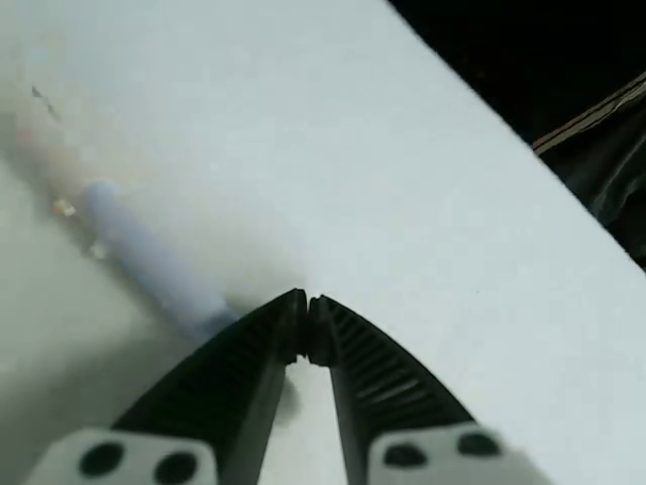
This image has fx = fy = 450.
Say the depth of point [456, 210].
21.0 cm.
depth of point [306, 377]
16.4 cm.
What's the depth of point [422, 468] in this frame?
7.6 cm.
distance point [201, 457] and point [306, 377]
8.8 cm.
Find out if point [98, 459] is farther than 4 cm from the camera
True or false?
True.
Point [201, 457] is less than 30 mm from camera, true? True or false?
False.
